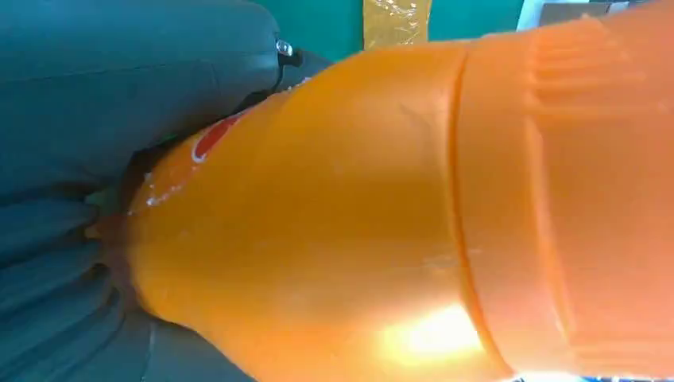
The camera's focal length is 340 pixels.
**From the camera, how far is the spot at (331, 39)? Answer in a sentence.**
The spot at (331, 39) appears at a camera distance of 0.332 m.

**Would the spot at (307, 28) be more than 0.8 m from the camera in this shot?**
no

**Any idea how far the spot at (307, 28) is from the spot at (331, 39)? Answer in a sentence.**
The vector from the spot at (307, 28) to the spot at (331, 39) has a length of 0.030 m.

